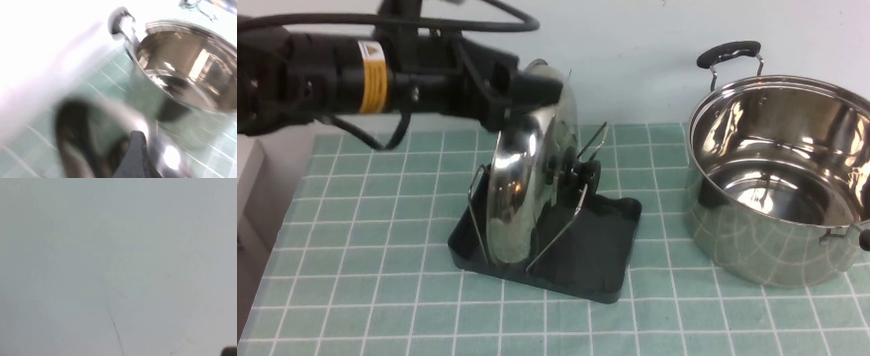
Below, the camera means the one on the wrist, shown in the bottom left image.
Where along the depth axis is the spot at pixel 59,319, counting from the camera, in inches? Roughly 24.4in from the viewpoint.
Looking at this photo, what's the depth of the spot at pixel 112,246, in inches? Roughly 22.4in.
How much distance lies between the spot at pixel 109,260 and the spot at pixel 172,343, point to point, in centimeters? Approximately 12.4cm.
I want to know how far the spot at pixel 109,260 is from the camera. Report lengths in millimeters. The spot at pixel 109,260 sits about 574mm away.
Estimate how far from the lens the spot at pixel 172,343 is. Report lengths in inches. It's about 22.3in away.
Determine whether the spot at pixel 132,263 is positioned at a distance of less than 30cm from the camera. No.
